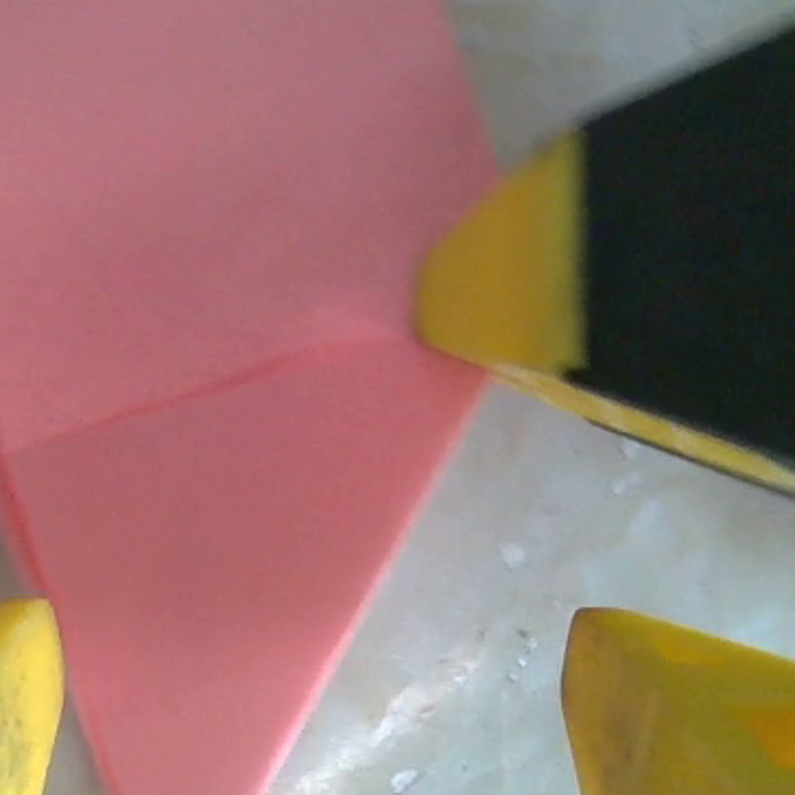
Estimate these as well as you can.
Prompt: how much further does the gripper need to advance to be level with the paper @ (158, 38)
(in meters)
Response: 0.093 m

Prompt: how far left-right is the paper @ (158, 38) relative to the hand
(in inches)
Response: Left 1.1 in

